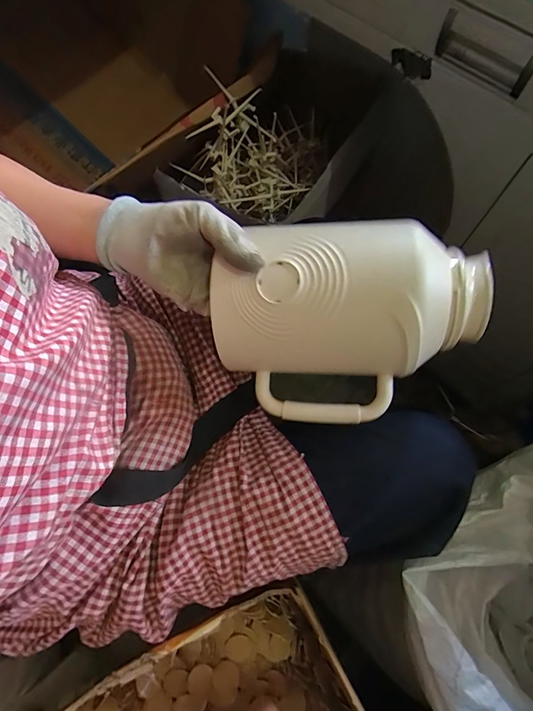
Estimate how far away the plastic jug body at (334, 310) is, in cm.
30.8
